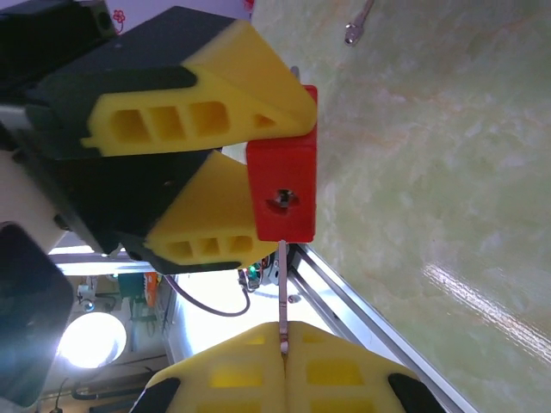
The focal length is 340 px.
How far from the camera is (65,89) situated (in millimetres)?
84

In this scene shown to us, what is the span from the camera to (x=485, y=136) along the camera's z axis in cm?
24.7

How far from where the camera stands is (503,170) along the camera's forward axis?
235mm

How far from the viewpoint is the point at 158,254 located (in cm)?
13.3

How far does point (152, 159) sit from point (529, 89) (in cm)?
24.5

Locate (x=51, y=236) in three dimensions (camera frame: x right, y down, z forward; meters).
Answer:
(-0.091, 0.012, 0.133)

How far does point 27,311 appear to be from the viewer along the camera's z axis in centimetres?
9.9

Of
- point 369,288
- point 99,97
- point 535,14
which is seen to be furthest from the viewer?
point 369,288

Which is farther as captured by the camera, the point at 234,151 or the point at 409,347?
the point at 234,151

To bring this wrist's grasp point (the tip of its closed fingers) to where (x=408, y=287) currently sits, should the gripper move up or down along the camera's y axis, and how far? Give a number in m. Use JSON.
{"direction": "down", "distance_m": 0.035}

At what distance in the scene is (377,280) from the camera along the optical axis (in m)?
0.324

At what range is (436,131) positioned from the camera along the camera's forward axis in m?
0.281

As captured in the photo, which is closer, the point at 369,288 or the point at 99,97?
the point at 99,97

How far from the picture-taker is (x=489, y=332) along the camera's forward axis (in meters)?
0.236

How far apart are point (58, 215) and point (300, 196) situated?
0.100 meters

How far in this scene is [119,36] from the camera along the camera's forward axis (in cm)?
10.0

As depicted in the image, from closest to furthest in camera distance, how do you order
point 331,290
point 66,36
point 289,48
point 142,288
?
1. point 66,36
2. point 331,290
3. point 289,48
4. point 142,288

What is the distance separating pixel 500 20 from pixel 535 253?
169mm

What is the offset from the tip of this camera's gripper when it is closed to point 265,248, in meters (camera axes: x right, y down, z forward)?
(-0.007, -0.020, 0.039)

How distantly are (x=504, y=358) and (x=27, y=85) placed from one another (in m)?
0.296

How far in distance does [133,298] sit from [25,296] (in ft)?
4.392

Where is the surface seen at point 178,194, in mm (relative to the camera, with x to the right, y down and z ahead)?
(-42, -5, 142)

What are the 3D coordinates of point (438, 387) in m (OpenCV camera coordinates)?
(0.129, 0.144, 0.265)

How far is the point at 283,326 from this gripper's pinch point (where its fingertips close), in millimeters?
11

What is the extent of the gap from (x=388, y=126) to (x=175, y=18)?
0.259 metres

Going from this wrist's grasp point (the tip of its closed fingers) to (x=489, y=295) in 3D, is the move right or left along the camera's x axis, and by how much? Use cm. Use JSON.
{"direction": "right", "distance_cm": 15.0}

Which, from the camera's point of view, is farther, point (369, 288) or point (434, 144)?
point (369, 288)
